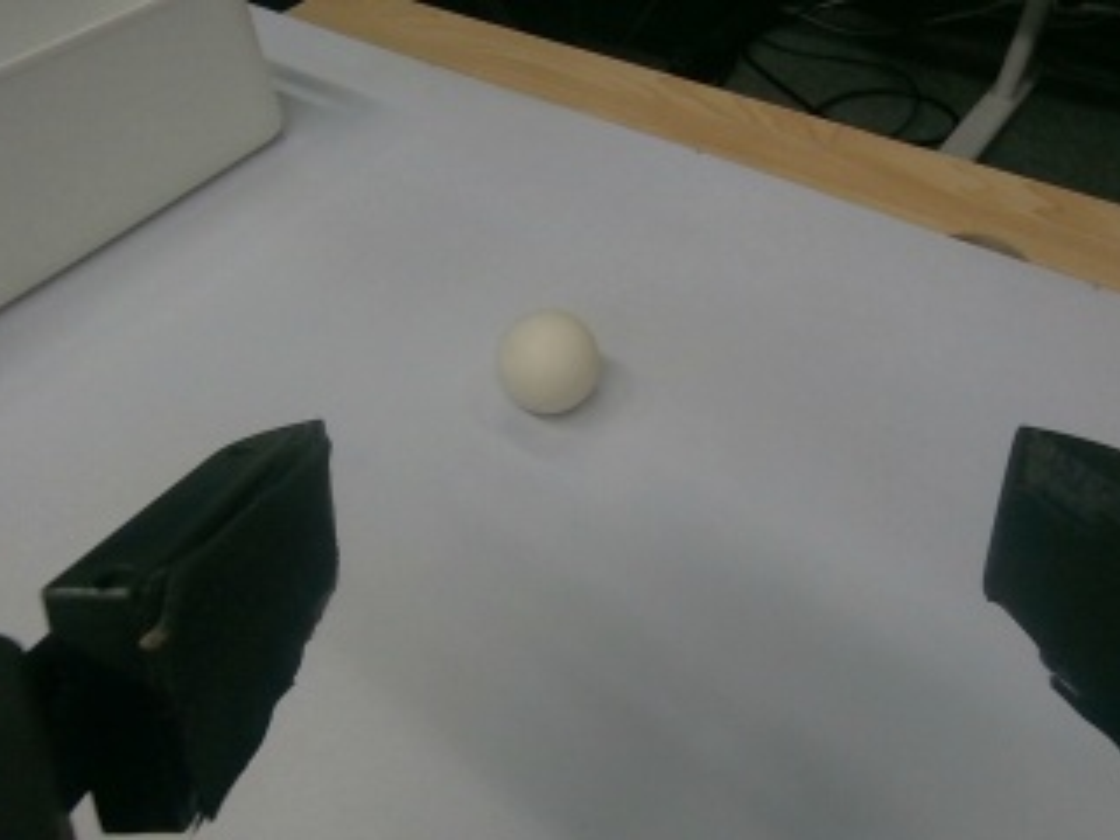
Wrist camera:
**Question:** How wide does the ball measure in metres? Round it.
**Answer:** 0.04

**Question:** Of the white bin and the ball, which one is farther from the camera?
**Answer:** white bin

